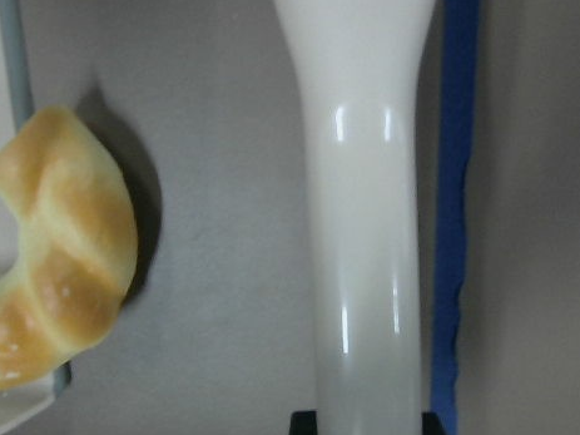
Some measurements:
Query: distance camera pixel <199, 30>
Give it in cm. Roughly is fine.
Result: 18
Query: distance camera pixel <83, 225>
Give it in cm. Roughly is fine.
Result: 18
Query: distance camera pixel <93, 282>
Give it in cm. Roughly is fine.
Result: 18
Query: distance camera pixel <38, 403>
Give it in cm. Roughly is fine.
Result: 21
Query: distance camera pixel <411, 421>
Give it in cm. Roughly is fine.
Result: 12
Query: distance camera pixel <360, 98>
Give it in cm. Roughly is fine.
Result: 12
